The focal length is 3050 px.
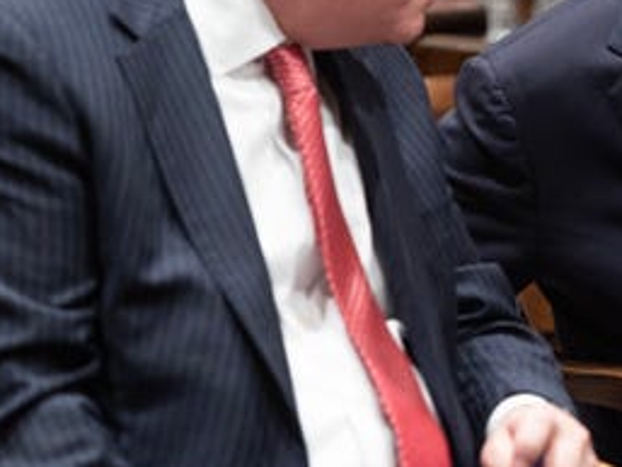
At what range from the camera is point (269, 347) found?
2468 mm

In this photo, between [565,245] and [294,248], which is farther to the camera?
[565,245]

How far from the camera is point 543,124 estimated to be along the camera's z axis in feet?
10.1

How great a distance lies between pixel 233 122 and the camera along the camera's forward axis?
8.40ft

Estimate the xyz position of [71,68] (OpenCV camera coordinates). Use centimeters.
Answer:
(-19, -13, 248)

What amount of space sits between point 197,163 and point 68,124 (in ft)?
0.36

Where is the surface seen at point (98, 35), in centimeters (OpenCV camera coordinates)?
(-17, -16, 251)

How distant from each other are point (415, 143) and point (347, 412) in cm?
30

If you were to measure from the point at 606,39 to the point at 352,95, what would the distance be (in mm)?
478

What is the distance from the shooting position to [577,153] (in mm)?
3077

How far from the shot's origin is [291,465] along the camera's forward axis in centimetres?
249

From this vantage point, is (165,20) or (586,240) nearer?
(165,20)

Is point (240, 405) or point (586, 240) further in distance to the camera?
point (586, 240)

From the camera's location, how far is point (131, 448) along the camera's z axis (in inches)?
97.6

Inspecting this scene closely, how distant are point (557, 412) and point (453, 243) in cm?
23

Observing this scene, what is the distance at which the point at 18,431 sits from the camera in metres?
2.39

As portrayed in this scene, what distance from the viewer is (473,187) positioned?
309 centimetres

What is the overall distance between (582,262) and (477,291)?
0.99ft

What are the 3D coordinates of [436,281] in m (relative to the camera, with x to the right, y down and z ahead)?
(0.11, 0.04, 2.71)

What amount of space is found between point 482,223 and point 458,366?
0.38 metres

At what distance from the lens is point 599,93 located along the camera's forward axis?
3061 mm
